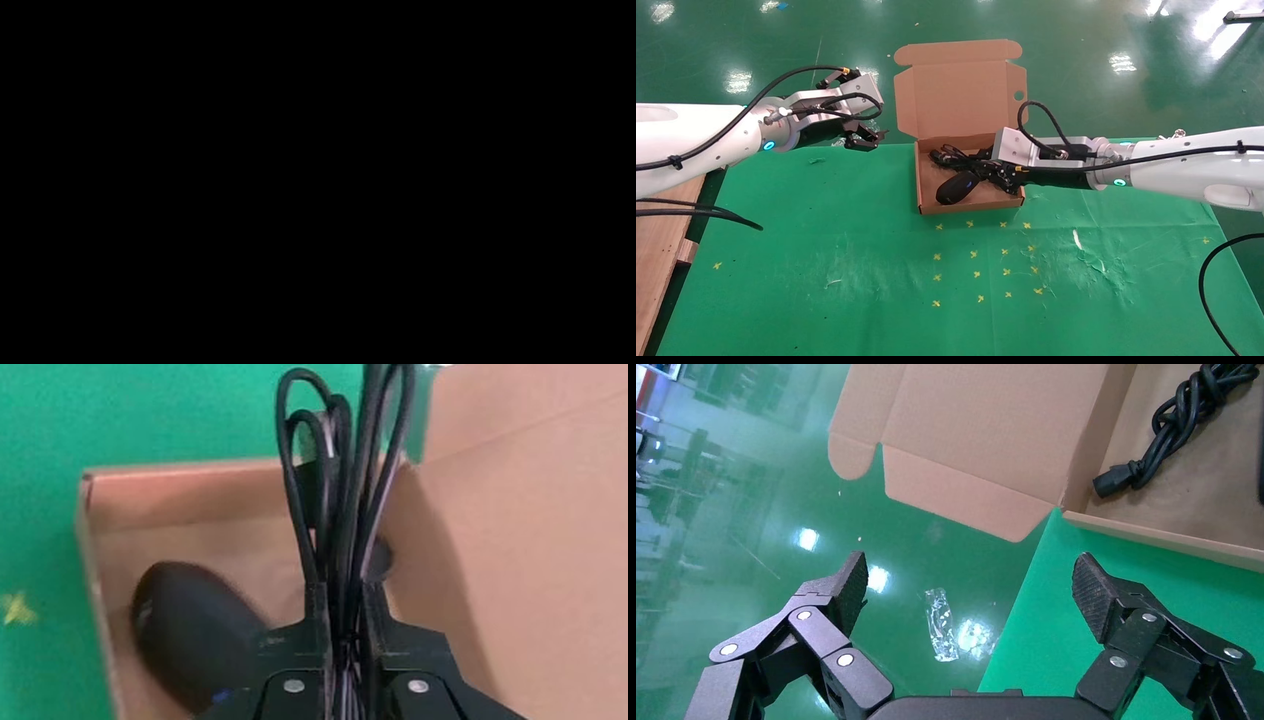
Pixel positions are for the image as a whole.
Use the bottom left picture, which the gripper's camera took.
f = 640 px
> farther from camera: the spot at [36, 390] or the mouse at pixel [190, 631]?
the spot at [36, 390]
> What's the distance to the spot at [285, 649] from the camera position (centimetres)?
12.7 cm
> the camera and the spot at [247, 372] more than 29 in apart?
no
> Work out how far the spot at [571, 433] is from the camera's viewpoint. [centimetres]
36.2 cm
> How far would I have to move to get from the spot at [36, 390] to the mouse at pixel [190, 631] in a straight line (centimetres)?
17.0 cm
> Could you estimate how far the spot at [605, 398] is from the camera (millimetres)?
365 mm
